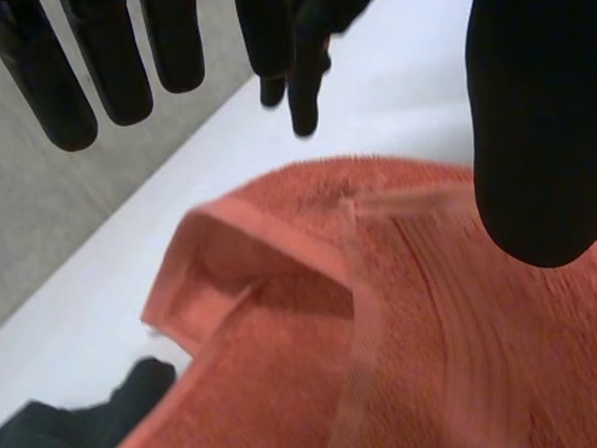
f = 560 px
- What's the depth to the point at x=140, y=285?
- around 504 millimetres
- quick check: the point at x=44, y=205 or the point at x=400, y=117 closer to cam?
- the point at x=400, y=117
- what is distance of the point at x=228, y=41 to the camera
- around 841 millimetres
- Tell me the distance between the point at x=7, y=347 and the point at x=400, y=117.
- around 480 millimetres
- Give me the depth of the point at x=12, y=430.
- around 348 millimetres
